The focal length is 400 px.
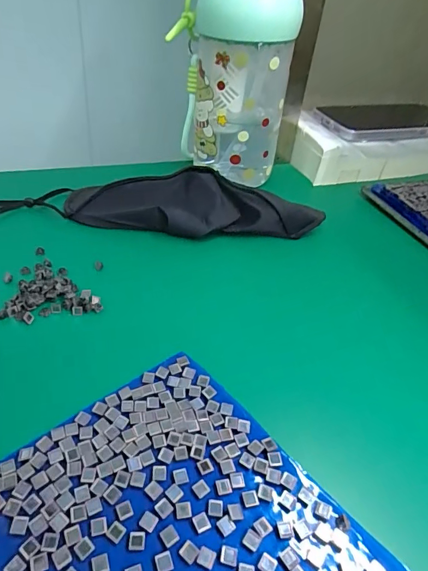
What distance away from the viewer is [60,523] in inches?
6.32

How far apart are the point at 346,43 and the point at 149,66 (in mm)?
268

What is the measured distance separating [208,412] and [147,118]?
0.596 m

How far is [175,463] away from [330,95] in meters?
0.431

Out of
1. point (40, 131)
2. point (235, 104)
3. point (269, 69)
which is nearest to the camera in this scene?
point (269, 69)

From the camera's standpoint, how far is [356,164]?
0.424 metres

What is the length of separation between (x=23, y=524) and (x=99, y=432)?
4.6cm

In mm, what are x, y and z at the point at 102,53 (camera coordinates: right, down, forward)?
(-141, -294, 492)

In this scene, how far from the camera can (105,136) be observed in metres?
0.698

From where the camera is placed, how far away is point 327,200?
0.420m

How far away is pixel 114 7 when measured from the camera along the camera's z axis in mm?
390

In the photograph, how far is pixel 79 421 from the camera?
194 mm

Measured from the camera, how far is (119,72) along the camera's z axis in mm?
542

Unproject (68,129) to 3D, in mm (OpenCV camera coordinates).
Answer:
(-251, -270, 669)

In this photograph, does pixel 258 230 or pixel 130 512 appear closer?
pixel 130 512

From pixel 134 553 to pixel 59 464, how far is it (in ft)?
0.161

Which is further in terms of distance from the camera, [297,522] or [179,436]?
[179,436]

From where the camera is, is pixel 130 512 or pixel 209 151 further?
pixel 209 151

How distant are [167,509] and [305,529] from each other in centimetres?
5.7

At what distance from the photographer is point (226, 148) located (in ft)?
1.321

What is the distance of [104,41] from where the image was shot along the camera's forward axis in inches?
18.27

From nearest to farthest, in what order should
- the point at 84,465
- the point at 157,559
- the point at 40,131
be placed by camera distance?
the point at 157,559, the point at 84,465, the point at 40,131

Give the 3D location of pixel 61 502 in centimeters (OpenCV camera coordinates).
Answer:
(-6.4, 9.0, 16.6)
